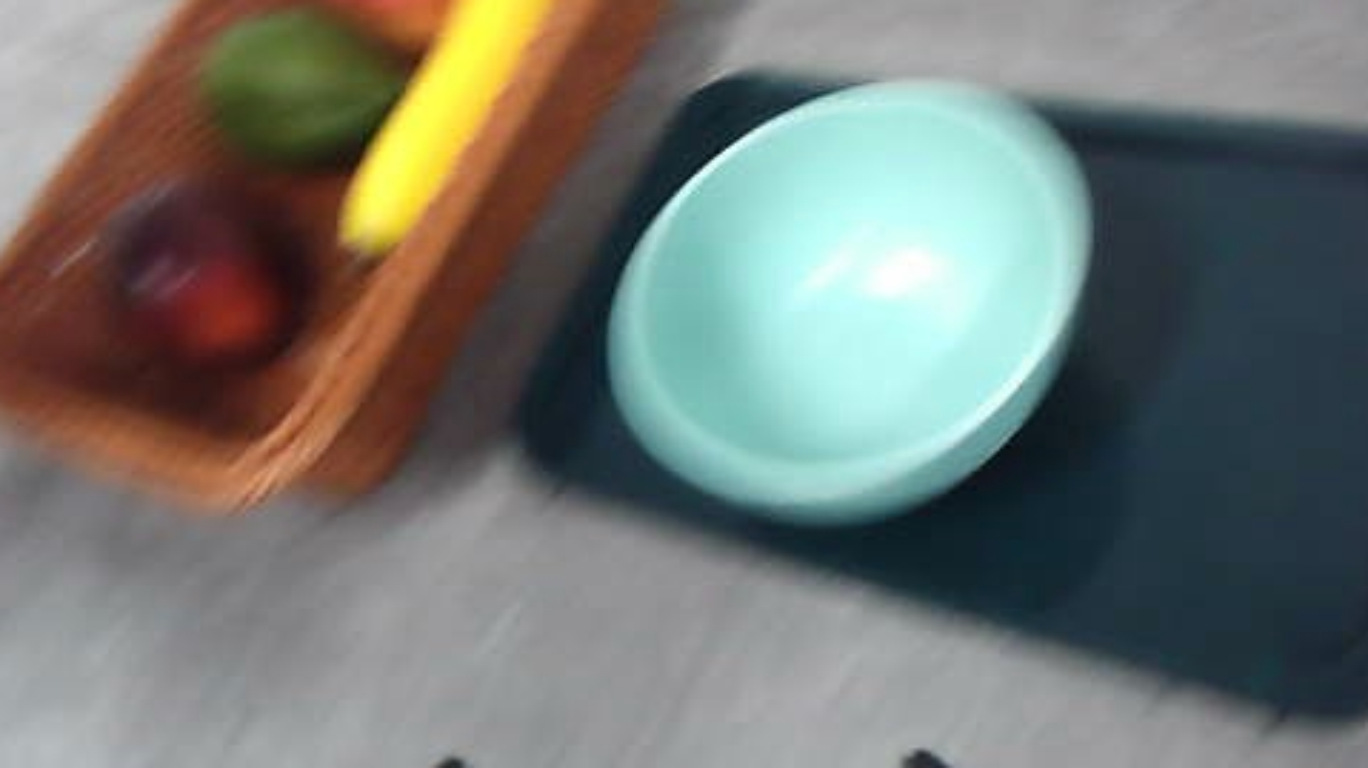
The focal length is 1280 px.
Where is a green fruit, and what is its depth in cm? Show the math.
Location: (301, 81)
Edge pixels: (246, 159), (339, 19)
Size in pixels = √((339 − 246)² + (159 − 19)²) = 168 px
Physical size ≈ 6.2 cm
Distance = focal length × physical size ÷ size in pixels = 1280 × 6.2 ÷ 168 = 47.2 cm
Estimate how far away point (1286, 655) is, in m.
0.301
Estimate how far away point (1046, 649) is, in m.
0.327
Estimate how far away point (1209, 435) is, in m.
0.333
